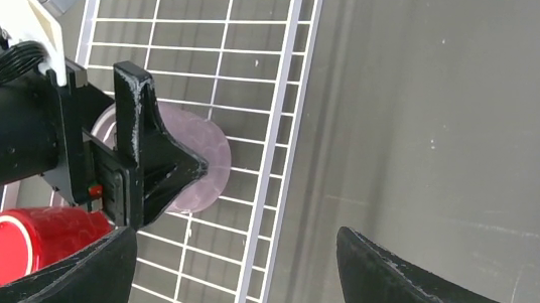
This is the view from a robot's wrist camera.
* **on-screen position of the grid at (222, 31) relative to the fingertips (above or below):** above
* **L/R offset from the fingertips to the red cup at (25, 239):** 18.1 centimeters to the left
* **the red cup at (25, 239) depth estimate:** 32.9 centimeters
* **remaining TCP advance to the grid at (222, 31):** 30.7 centimeters
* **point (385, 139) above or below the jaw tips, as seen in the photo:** above
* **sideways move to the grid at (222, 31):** 2.0 centimeters to the left
